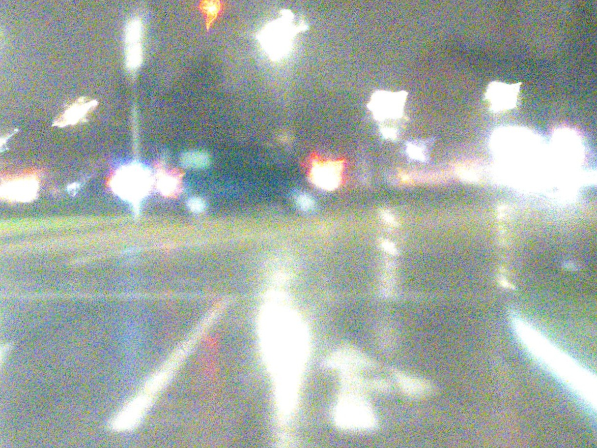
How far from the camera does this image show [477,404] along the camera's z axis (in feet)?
37.1

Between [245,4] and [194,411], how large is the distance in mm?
16144

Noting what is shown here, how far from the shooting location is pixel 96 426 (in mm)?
10141

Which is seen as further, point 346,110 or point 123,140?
point 123,140

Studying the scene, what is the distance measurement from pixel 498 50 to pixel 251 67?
12.7 feet

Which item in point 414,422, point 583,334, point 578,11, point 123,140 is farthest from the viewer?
point 123,140

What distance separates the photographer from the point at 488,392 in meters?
11.8

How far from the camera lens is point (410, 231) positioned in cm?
2639

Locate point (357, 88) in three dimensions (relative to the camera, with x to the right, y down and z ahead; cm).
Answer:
(92, -210, 2632)

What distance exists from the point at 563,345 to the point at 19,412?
4.77m

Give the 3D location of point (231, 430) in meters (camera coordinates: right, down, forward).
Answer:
(-0.41, 1.24, 10.22)

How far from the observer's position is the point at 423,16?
85.7 feet

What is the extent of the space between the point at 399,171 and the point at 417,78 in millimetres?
1451

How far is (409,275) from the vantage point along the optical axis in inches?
1032

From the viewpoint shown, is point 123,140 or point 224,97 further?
point 123,140

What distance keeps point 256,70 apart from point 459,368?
1369cm

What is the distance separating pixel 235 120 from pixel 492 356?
42.5ft

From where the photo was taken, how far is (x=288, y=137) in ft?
86.3

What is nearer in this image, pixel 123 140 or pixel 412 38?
pixel 412 38

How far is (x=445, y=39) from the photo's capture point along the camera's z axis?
26.2 meters

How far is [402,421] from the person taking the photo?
1047 cm

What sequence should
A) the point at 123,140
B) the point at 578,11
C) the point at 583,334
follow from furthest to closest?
the point at 123,140, the point at 578,11, the point at 583,334

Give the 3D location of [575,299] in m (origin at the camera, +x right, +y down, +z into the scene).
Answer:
(2.83, 0.77, 17.14)
